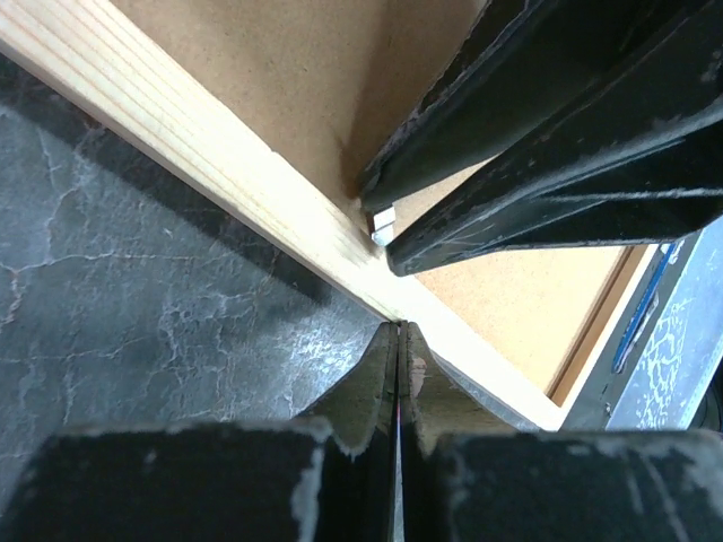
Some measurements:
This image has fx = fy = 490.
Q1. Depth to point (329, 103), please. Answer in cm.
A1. 11.9 cm

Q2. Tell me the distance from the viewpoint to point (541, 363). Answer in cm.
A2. 23.8 cm

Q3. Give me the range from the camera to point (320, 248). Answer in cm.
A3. 11.6 cm

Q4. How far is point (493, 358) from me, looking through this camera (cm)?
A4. 19.5 cm

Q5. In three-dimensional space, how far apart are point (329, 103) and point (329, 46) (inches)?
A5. 0.5 in

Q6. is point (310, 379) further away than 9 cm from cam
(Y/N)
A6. Y

